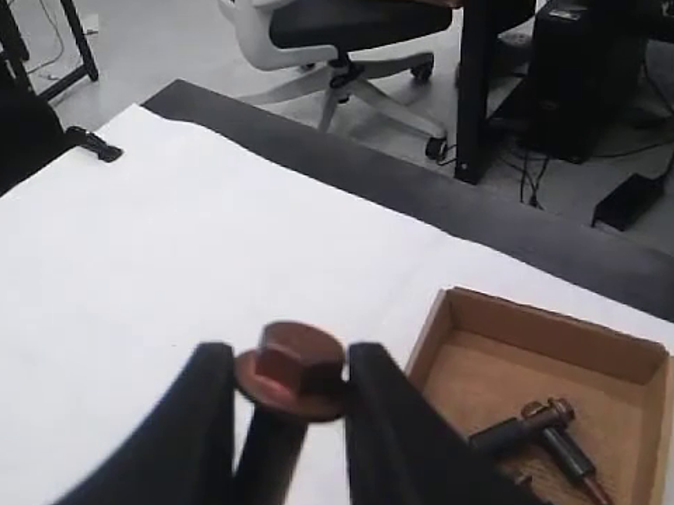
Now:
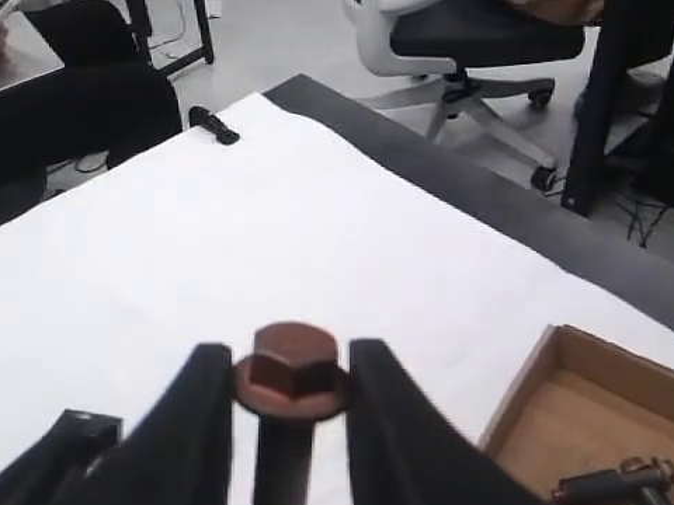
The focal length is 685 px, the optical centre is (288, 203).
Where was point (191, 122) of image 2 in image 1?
[70, 144]
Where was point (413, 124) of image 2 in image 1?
[304, 113]
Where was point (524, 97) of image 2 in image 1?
[407, 73]
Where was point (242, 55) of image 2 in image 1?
[127, 67]
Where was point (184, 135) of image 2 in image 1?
[64, 158]
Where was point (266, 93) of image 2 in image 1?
[144, 103]
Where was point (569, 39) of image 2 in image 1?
[439, 13]
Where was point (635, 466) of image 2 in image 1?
[534, 410]
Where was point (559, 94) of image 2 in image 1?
[439, 66]
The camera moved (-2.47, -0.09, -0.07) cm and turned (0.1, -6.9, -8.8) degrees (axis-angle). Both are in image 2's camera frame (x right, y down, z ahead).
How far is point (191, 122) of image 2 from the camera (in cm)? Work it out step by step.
Same point in image 1: (70, 144)
Lens distortion: small
Without the rotation = (70, 144) rotated by (-0.1, 6.9, 8.8) degrees = (169, 121)
Disparity in x = 169 - 191 = -22 px
Pixels from centre = 169 - 288 = -119 px
Depth = (focal length · move right - pixels from centre · move ahead) / disparity = (685 · (-2.47) - (-119) · (-0.07)) / (-22) = (-1691.95 - 8.33) / (-22) = -1700.28 / (-22) = 77.3 cm
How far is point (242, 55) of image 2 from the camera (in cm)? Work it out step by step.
Same point in image 1: (127, 67)
Lens distortion: small
Without the rotation = (127, 67) rotated by (-0.1, 6.9, 8.8) degrees = (234, 54)
Disparity in x = 234 - 242 = -8 px, too small to triangulate
Depth ≈ 229.5 cm
